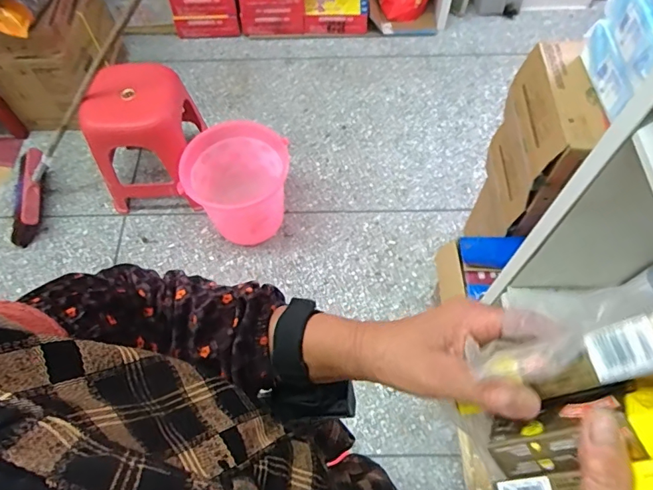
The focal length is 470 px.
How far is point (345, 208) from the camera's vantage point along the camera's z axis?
1.67 meters

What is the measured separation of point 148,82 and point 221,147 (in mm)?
295

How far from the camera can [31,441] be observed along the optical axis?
7.20 inches

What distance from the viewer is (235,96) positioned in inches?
76.59

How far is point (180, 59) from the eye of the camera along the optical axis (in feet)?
6.62

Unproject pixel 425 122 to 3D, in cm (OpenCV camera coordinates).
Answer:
(39.2, -48.4, 185.9)

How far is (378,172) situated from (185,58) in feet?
3.31

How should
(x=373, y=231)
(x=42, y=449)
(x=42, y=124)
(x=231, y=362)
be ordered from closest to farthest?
(x=42, y=449) → (x=231, y=362) → (x=373, y=231) → (x=42, y=124)

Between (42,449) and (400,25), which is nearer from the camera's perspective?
(42,449)

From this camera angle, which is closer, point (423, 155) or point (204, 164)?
point (204, 164)

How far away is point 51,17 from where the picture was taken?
1487 millimetres

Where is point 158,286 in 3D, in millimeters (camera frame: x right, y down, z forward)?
(-133, 33, 371)

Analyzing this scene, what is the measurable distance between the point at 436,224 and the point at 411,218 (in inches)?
3.54

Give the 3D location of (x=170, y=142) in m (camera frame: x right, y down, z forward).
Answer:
(-0.492, -0.324, 1.488)

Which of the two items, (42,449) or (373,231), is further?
(373,231)

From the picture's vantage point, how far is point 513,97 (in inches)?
42.72

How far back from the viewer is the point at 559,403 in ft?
0.94

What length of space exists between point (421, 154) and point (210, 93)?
898mm

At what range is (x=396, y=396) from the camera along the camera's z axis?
1348 mm

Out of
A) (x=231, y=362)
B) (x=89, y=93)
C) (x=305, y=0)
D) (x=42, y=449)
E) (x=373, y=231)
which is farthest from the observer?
(x=305, y=0)

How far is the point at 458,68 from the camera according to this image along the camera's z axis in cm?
200.6

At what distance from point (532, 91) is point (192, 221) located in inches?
45.36

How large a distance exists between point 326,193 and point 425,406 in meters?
0.79
